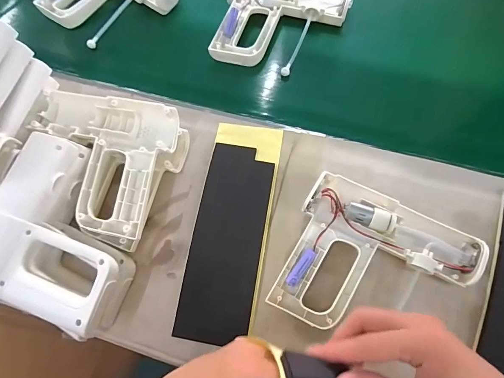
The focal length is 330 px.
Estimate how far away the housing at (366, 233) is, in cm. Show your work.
Edges: (303, 203), (475, 284)
Real span ≈ 22.9 cm
Apparent span = √((475 - 303)² + (284 - 203)²) = 190 px
Distance from the camera = focal length · real span / apparent span = 330 · 22.9 / 190 = 39.8 cm
